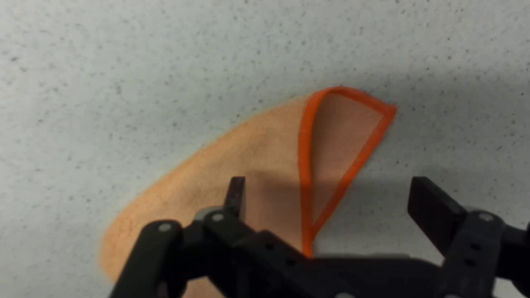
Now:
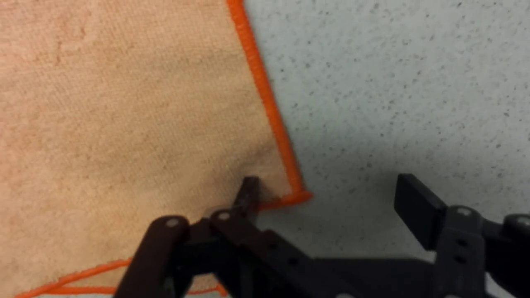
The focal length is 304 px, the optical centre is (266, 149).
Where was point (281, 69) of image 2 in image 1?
[429, 69]
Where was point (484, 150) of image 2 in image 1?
out of view
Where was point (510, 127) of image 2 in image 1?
out of view
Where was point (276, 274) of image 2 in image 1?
on the gripper
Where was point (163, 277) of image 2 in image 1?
on the gripper
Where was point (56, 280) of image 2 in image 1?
hidden
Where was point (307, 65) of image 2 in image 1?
[451, 58]
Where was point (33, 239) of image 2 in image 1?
hidden
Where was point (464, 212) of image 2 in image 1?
on the gripper
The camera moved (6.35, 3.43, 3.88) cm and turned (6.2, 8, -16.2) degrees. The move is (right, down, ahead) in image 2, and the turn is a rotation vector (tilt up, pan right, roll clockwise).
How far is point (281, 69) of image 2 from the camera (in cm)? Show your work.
Same point in image 1: (429, 69)
Lens distortion: small
With the camera's turn undone = (429, 69) rotated by (-6.2, -8, 16.2) degrees = (386, 146)
Disparity in x = 386 - 281 = 105 px
Pixels from centre = 386 - 266 = 120 px
Depth = (focal length · move right - pixels from centre · move ahead) / disparity = (304 · 6.35 - 120 · 3.88) / 105 = (1930.4 - 465.6) / 105 = 1464.8 / 105 = 14.0 cm
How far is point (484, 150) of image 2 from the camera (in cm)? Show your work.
Same point in image 1: out of view, so can't triangulate
Depth ≈ 16.3 cm
